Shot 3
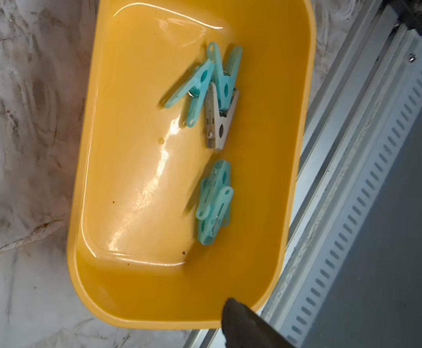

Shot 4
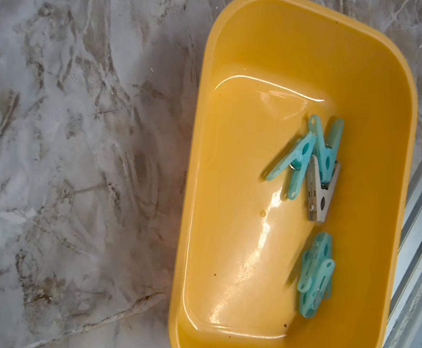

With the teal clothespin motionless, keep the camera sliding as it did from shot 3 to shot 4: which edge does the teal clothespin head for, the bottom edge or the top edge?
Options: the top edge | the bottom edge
the bottom edge

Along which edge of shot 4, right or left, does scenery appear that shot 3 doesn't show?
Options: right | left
left

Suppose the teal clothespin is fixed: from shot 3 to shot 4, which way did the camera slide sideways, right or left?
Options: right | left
left

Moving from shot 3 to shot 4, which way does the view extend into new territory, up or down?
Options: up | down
up

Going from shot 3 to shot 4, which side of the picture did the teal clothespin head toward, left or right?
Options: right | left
right

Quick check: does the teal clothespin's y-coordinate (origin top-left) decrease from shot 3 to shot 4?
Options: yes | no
no

